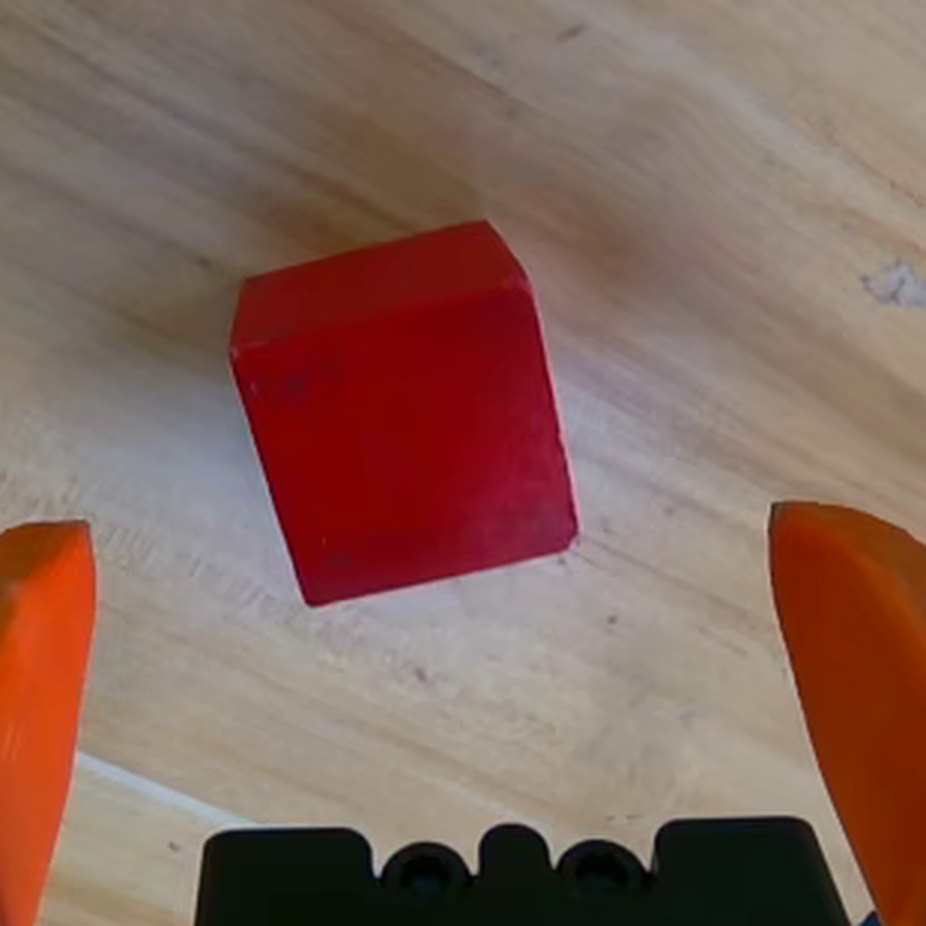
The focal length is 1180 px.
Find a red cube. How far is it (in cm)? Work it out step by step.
Location: (386, 362)
Endpoints: (257, 451), (547, 379)
Span in pixels = sqrt((547 - 257)^2 + (451 - 379)^2) = 299 px
Physical span ≈ 3.9 cm
Depth = focal length * physical span / span in pixels = 1180 * 3.9 / 299 = 15.4 cm
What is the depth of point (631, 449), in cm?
20.2
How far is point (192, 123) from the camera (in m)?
0.18
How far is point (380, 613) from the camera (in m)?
0.21
